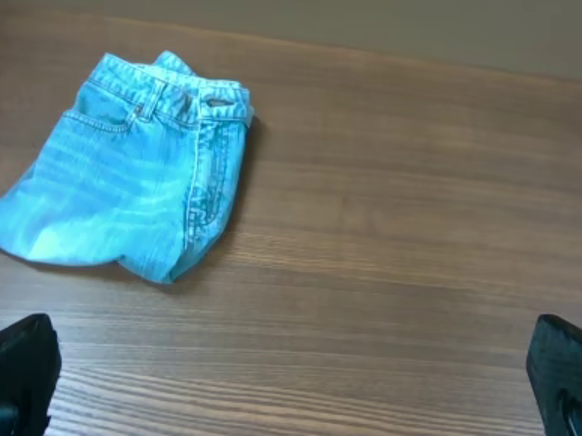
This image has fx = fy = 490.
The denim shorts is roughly 25.4 cm across.
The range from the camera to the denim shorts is 51.1 cm.
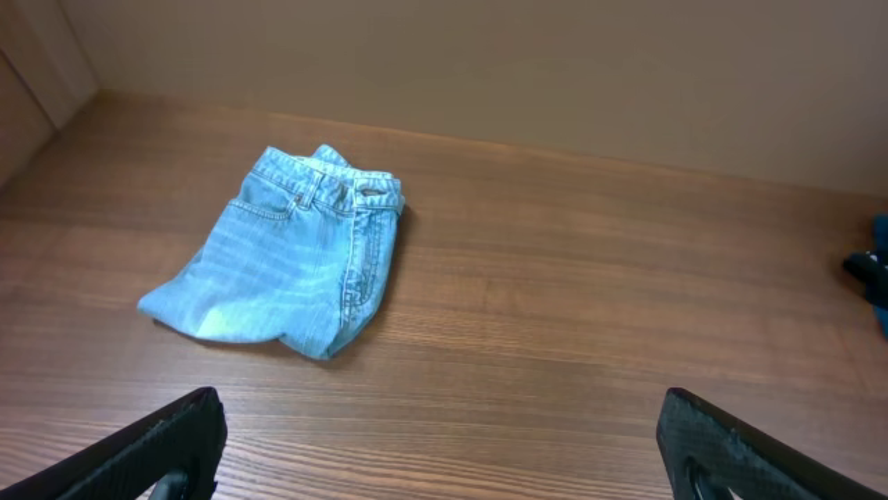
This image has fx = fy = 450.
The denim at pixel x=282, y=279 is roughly 25.5 cm across.
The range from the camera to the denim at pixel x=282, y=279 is 51.1 cm.
